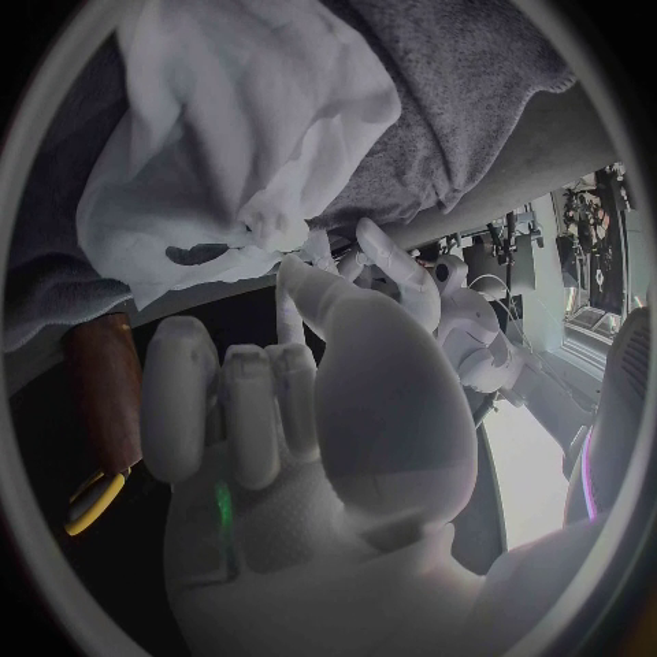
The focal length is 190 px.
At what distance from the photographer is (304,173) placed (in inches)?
2.98

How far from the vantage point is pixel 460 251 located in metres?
0.978

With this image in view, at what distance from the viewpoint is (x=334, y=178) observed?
80 mm

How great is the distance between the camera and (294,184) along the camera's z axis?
82mm

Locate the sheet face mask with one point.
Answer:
[233,137]

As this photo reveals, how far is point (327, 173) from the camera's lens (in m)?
0.077

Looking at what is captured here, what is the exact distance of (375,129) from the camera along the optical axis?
0.178 feet
